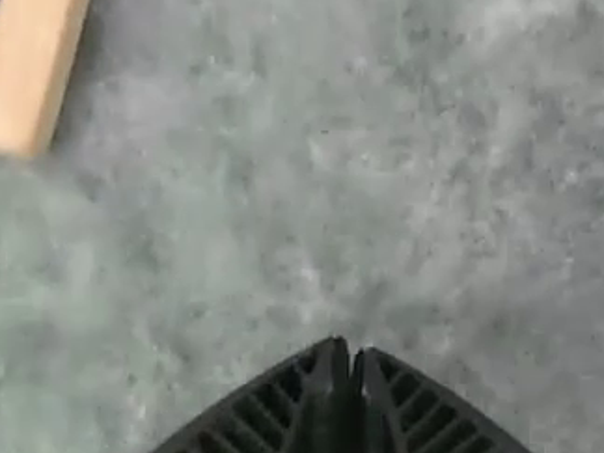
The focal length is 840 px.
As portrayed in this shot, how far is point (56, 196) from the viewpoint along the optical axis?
0.452 feet

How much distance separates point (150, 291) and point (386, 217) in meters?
0.040

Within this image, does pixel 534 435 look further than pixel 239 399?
Yes

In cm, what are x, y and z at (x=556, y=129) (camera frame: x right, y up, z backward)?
(4.4, 1.7, -14.5)

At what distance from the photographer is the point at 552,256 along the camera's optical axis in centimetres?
14.3

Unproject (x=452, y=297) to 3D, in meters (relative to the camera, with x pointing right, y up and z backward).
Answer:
(0.025, -0.012, -0.140)

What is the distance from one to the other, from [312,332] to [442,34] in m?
0.056

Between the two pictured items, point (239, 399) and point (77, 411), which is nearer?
point (239, 399)

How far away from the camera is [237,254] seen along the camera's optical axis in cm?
14.0

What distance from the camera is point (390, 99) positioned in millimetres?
143

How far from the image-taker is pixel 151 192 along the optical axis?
13.9 cm

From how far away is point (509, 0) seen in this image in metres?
0.146

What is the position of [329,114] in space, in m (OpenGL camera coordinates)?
(0.005, 0.019, -0.142)

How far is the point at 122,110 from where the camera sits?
13.9 cm

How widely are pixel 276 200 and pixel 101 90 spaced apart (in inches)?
1.29

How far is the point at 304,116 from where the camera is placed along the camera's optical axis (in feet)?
0.464

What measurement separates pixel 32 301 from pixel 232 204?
3.4cm

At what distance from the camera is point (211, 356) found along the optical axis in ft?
0.454

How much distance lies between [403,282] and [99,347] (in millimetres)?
50

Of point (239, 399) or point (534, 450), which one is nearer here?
point (239, 399)
